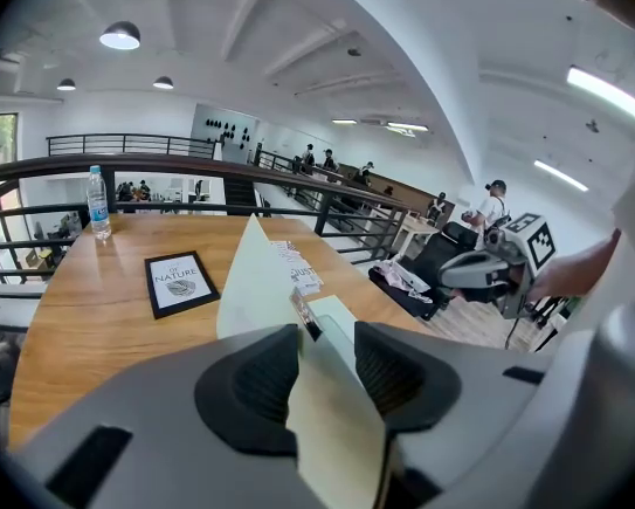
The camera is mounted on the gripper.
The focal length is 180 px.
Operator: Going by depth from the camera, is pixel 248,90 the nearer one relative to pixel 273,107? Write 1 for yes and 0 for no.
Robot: 1
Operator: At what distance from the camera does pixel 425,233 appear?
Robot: 7.5 feet.
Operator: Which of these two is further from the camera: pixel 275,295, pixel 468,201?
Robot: Pixel 468,201.
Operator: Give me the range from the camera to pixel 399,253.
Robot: 4.8 feet.
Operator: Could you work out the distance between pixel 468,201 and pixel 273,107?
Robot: 22.7 feet.
